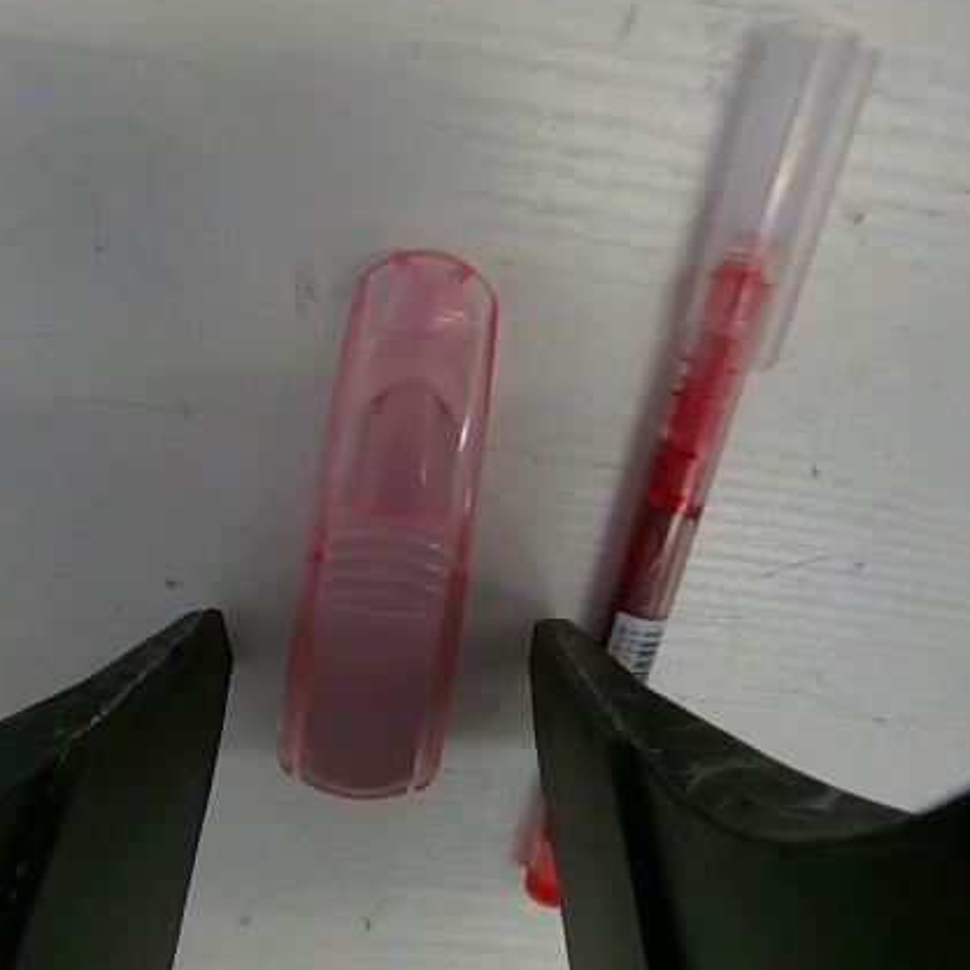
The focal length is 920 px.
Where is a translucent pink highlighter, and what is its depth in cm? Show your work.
Location: (375, 631)
Endpoints: (349, 796), (439, 255)
Span in the image = sqrt((439 - 349)^2 + (796 - 255)^2) = 548 px
Real span: about 8.5 cm
Depth = focal length * real span / span in the image = 920 * 8.5 / 548 = 14.3 cm
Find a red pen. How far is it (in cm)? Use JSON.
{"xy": [806, 89], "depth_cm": 12.4}
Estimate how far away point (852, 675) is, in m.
0.15
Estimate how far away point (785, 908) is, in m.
0.05
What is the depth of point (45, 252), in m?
0.13
